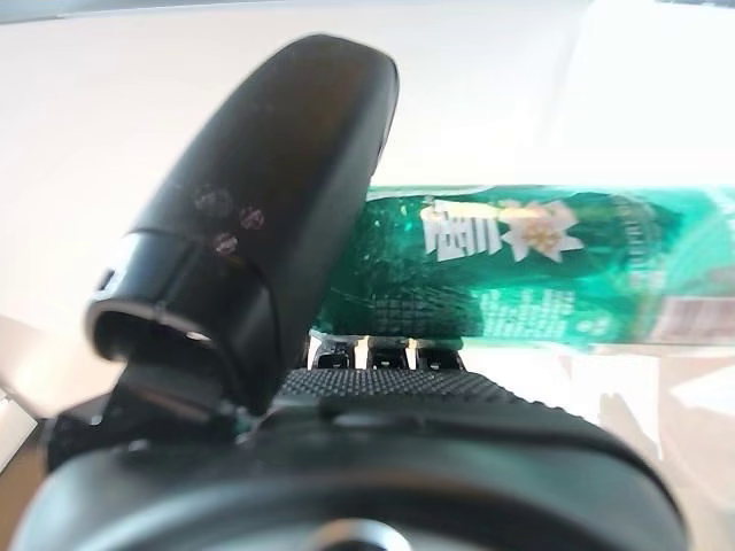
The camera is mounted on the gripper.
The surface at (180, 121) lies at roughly 11.3 in from the camera.
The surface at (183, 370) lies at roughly 2.1 in from the camera.
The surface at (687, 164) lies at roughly 5.9 in from the camera.
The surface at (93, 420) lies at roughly 2.1 in from the camera.
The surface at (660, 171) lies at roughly 6.5 in from the camera.
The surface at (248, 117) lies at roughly 2.6 in from the camera.
